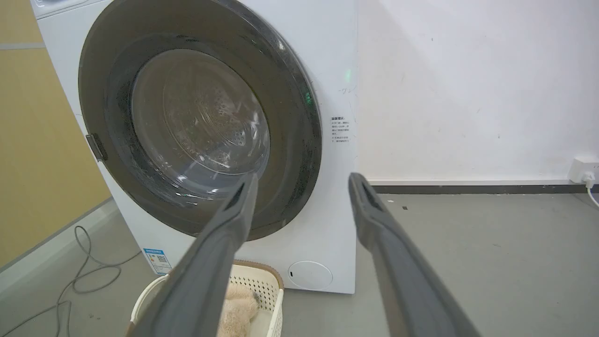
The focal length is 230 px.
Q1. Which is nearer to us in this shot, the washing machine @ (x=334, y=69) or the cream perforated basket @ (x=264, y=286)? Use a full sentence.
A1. Comparing the washing machine @ (x=334, y=69) with the cream perforated basket @ (x=264, y=286), the nearer to the camera is the washing machine.

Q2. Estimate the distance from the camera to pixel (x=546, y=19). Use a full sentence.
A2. From the look of it, pixel (x=546, y=19) is 62.0 centimeters from the camera.

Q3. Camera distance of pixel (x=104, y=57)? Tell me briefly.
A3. Measured from the camera, pixel (x=104, y=57) is 38.5 centimeters away.

